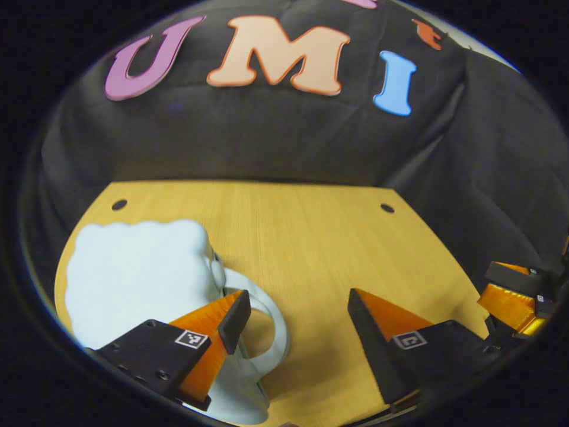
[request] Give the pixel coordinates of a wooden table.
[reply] (307, 237)
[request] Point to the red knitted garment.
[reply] I can't find the red knitted garment in this picture.
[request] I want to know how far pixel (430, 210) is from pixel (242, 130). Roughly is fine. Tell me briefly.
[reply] Straight line: 85 cm.
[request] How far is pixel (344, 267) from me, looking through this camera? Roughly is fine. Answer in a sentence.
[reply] The camera is 36 cm from pixel (344, 267).
